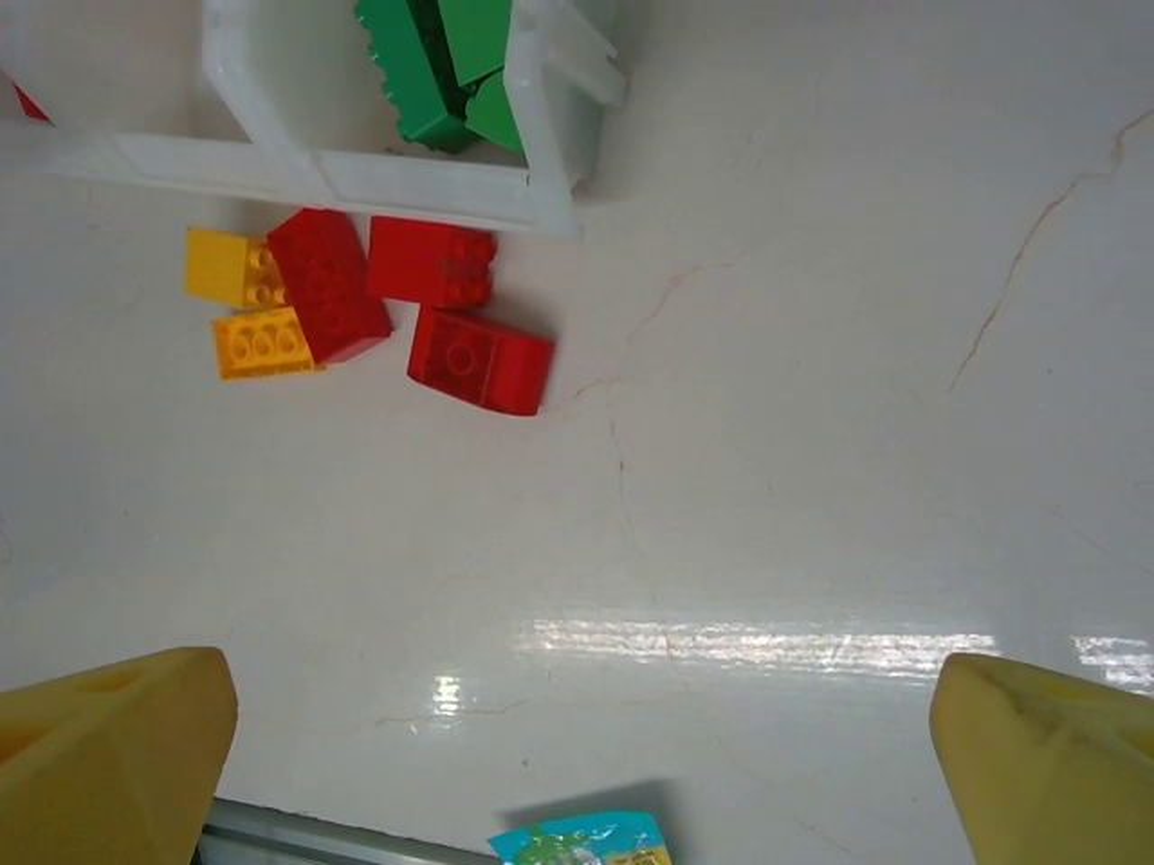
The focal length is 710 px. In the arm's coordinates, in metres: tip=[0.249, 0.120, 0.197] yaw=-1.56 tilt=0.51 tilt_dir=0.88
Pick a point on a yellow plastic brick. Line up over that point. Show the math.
Yellow plastic brick: pixel (229, 269)
Where the gripper would land: (779, 459)
Error right in the image ≈ -0.238 m
Error up in the image ≈ 0.074 m
Image right, in the arm's axes = (cos(yaw), sin(yaw)) = (cos(-1.56), sin(-1.56)) = (0.011, -1.000)
Image up, in the arm's axes = (-sin(yaw), cos(yaw)) = (1.000, 0.011)
Move = error right × image right + error up × image up = -0.238 × (0.011, -1.000) + 0.074 × (1.000, 0.011) = (0.071, 0.239) m
New position = tip + move = (0.249, 0.120) + (0.071, 0.239) = (0.320, 0.359) m
Length of the move = √(0.071² + 0.239²) = 0.249 m
Lined up before moving (within 0.02 m)? 0.249 ≥ 0.02, so no
